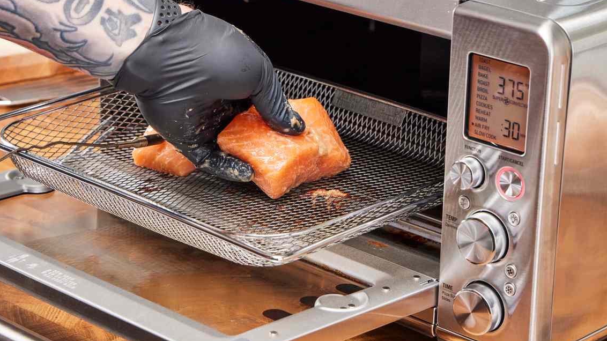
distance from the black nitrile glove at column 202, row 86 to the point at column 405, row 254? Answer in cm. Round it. approx. 21cm
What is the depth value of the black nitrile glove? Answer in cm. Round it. approx. 120cm
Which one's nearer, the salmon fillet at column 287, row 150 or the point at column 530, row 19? the point at column 530, row 19
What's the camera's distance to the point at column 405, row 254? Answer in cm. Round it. approx. 123cm
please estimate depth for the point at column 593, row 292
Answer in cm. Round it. approx. 115cm
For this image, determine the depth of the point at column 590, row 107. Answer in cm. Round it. approx. 109cm
